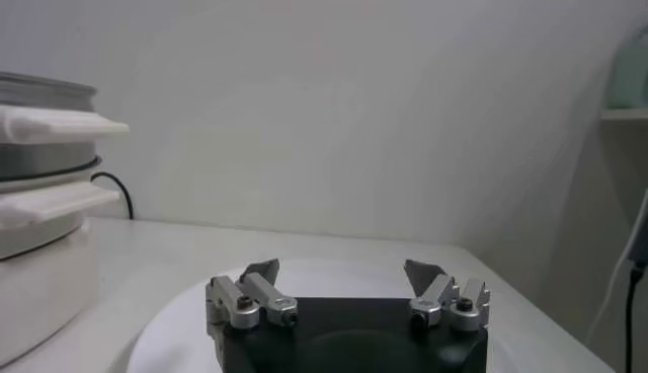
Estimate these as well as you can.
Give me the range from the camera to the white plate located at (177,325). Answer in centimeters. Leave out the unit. 29.4
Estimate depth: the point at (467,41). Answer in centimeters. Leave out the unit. 57.0
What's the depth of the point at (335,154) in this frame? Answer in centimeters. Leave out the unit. 60.4
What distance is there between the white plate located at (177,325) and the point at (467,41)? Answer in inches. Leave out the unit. 23.6
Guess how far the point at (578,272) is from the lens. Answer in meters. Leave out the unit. 0.675
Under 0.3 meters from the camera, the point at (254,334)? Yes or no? Yes.
